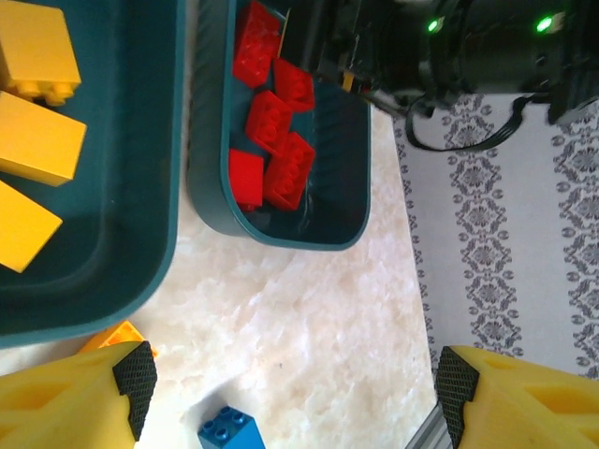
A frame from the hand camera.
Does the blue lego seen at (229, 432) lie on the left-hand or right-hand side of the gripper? left
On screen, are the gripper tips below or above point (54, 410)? Above.
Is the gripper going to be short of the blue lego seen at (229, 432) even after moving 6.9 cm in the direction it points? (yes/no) Yes.
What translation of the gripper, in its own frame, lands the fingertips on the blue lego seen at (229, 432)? 4.7 cm to the left, 17.5 cm down, 10.1 cm forward.
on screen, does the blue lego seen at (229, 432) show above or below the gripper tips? Below.
